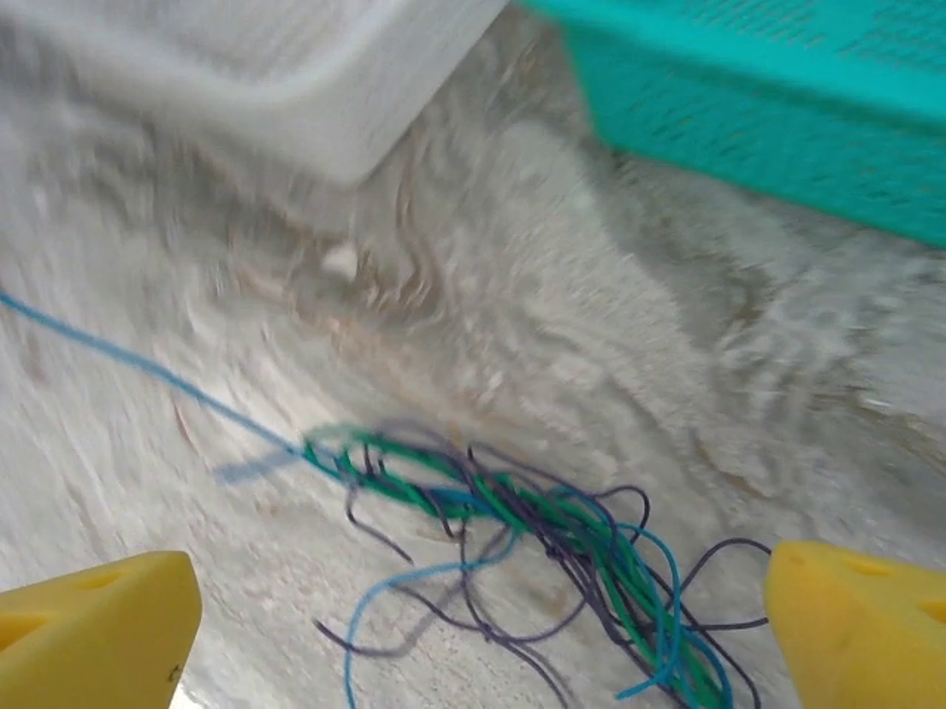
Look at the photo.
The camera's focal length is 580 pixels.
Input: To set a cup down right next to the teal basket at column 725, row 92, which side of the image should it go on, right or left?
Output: right
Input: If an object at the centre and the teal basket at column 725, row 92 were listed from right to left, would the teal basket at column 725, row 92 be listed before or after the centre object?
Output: before
